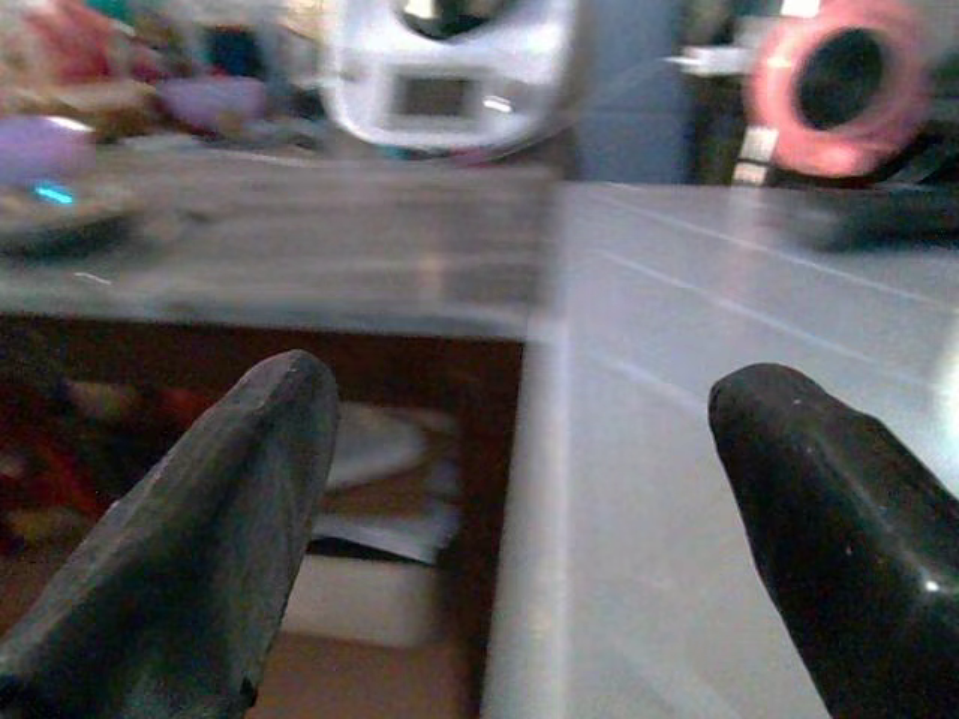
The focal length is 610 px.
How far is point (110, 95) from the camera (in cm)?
81.3
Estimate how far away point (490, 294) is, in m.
0.422
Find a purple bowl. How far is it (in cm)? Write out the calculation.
Location: (198, 101)
Edge pixels: (165, 104), (265, 104)
Apparent size = 265 - 165 = 100 px
True size ≈ 13.6 cm
Distance from the camera = focal length * true size / apparent size = 610 * 13.6 / 100 = 83.0 cm
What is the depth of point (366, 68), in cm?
71.5
